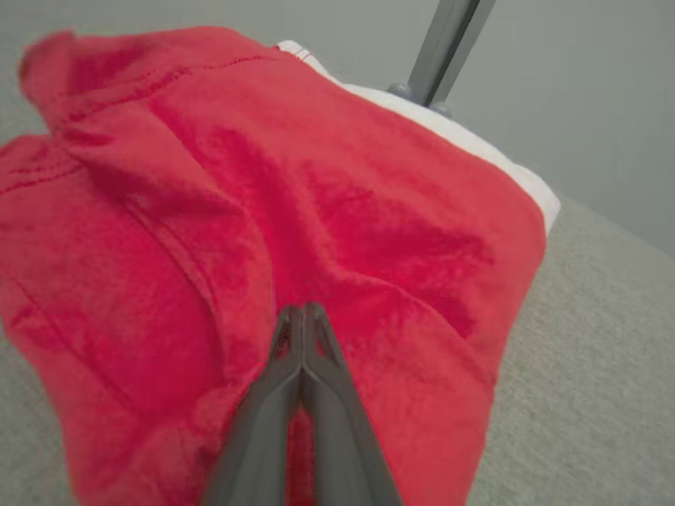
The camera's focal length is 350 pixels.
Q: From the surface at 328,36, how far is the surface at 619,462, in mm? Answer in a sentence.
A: The actual distance between the surface at 328,36 and the surface at 619,462 is close to 625 mm.
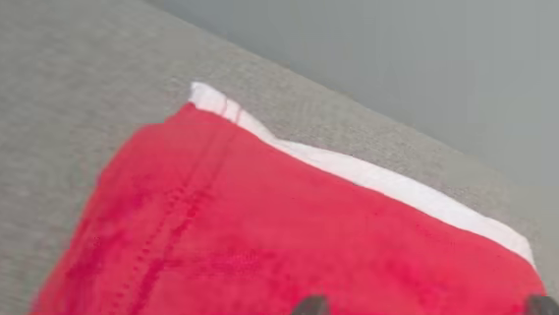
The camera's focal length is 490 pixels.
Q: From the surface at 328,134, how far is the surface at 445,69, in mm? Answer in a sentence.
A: The actual distance between the surface at 328,134 and the surface at 445,69 is close to 347 mm.
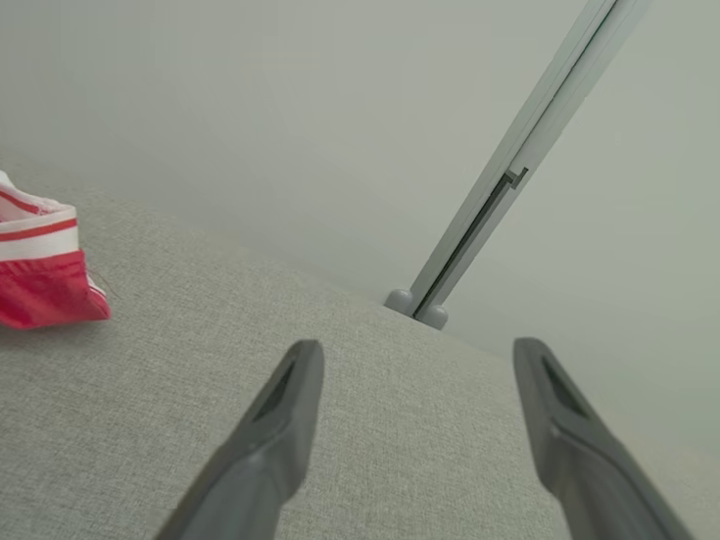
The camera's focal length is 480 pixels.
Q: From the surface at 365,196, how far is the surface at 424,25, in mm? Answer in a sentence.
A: The actual distance between the surface at 365,196 and the surface at 424,25 is close to 236 mm.
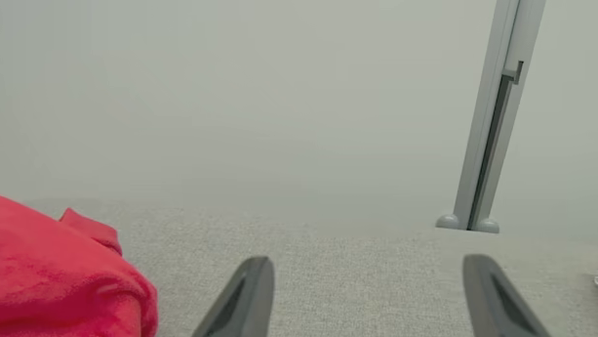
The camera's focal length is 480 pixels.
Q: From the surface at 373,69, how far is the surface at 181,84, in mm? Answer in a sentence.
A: The actual distance between the surface at 373,69 and the surface at 181,84 is close to 291 mm.
